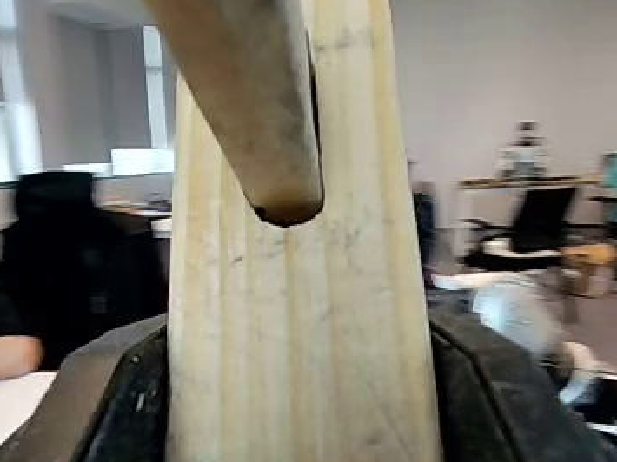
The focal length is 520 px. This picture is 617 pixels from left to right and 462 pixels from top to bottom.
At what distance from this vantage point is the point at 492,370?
0.215 ft

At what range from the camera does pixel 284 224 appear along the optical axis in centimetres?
8.3

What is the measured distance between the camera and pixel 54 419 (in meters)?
0.059

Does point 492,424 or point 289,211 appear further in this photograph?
point 289,211

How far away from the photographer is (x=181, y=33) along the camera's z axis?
0.172 feet

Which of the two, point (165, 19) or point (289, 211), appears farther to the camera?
point (289, 211)

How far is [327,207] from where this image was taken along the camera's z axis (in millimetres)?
81

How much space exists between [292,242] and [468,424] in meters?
0.035

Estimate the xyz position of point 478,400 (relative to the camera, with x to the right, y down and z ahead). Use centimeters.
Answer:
(2.1, 2.1, 6.3)

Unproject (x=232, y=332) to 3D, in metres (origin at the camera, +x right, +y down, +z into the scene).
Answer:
(-0.011, 0.015, 0.077)

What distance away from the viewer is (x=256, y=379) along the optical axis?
0.242 ft

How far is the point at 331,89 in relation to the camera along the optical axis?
0.087 m

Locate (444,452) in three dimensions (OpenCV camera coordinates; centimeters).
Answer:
(1.8, 3.0, 6.9)

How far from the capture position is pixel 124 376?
6.6 centimetres

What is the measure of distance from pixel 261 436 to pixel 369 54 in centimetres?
6.2

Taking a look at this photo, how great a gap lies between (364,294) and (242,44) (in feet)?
0.125

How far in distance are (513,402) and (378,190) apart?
36 mm

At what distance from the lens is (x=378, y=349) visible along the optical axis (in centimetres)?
7.2

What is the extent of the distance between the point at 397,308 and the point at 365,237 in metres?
0.012

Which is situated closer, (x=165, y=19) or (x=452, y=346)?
(x=165, y=19)
